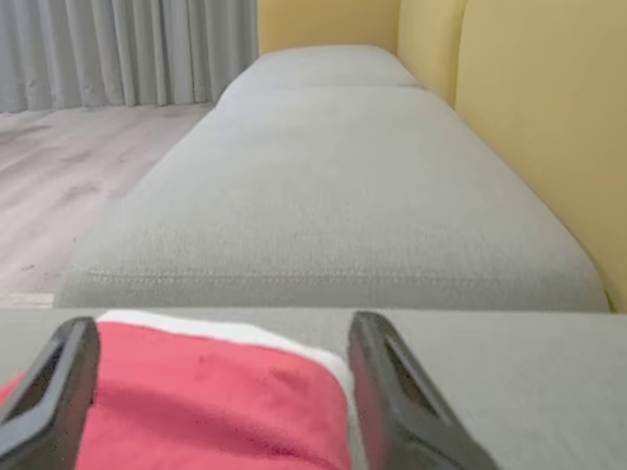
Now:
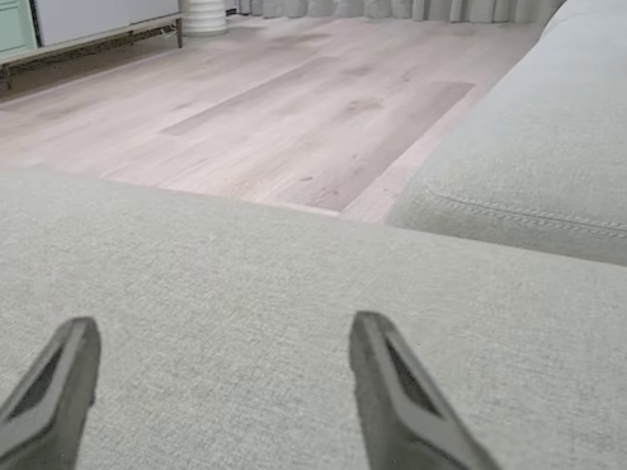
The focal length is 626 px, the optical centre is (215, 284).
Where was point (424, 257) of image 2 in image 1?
[20, 332]
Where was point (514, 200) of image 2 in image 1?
[137, 266]
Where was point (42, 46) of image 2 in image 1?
out of view
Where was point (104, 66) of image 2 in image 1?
out of view
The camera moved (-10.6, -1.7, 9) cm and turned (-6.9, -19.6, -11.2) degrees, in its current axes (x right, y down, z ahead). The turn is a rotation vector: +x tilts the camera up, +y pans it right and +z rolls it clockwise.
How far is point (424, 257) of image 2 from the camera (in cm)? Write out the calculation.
In image 1: (20, 332)
Lens distortion: small
Without the rotation = (20, 332) rotated by (6.9, 19.6, 11.2) degrees = (241, 239)
Shift in x = 241 - 424 = -183 px
Pixels from centre = 241 - 215 = 26 px
Depth = (focal length * move right - pixels from centre * move ahead) / shift = (626 * (-10.6) - 26 * 9) / (-183) = (-6635.6 - 234) / (-183) = -6869.6 / (-183) = 37.5 cm
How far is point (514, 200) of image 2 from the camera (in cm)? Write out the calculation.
In image 1: (137, 266)
Lens distortion: small
Without the rotation = (137, 266) rotated by (6.9, 19.6, 11.2) degrees = (366, 195)
Shift in x = 366 - 514 = -148 px
Pixels from centre = 366 - 215 = 151 px
Depth = (focal length * move right - pixels from centre * move ahead) / shift = (626 * (-10.6) - 151 * 9) / (-148) = (-6635.6 - 1359) / (-148) = -7994.6 / (-148) = 54.0 cm
